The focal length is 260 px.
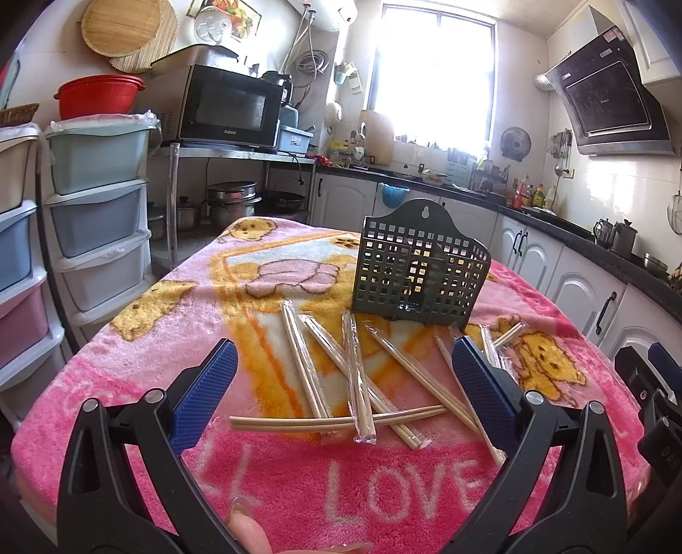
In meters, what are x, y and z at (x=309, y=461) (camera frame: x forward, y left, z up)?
(0.151, 0.022, -0.136)

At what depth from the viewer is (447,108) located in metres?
1.835

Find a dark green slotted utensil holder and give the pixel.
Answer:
[419,266]

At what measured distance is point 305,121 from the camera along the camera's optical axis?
5.850 ft

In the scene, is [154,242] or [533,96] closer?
[154,242]

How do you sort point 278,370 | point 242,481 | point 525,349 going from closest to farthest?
point 242,481 < point 278,370 < point 525,349

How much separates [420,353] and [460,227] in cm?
148.4

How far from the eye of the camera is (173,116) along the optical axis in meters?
0.585

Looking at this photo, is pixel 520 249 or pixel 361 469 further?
pixel 520 249

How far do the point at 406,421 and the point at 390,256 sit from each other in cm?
19.5

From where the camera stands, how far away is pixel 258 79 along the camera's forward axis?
0.723m

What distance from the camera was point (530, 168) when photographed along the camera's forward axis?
1.670 m

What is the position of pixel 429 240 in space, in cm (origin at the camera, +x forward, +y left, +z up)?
(37.6, -13.2, 4.6)

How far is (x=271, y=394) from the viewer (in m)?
0.207

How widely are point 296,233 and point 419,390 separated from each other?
0.525 metres

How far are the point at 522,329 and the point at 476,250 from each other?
167mm

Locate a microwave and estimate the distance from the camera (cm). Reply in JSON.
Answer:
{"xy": [227, 107], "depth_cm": 69.0}

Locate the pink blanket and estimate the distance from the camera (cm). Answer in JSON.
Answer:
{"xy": [141, 353], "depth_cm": 20.6}

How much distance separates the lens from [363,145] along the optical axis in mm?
1859

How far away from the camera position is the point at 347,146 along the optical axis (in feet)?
6.584
